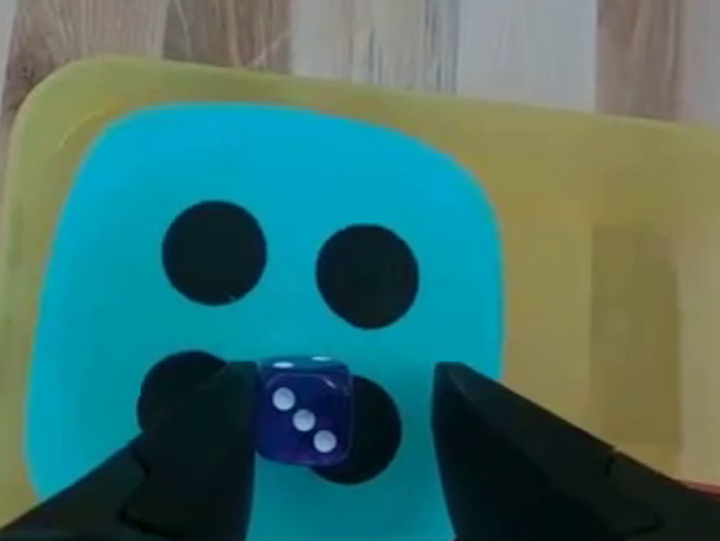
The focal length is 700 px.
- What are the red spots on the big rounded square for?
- The spots are black, not red.
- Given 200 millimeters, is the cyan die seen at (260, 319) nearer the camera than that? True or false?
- true
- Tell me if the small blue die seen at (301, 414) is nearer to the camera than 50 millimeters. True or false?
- false
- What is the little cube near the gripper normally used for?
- Rolling numbers in games
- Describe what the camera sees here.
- A small dark blue die with white dots is beside the left finger of a black gripper. Below it is a large cyan rounded square with black round spots, in a yellow tray-like container. A wood-patterned surface shows along the top.
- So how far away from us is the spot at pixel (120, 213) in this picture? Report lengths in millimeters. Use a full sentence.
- Seen from the camera, the spot at pixel (120, 213) lies at a depth of 113 millimeters.
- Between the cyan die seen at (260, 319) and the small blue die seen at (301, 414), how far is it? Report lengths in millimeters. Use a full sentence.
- The straight-line distance between the small blue die seen at (301, 414) and the cyan die seen at (260, 319) is 19 millimeters.
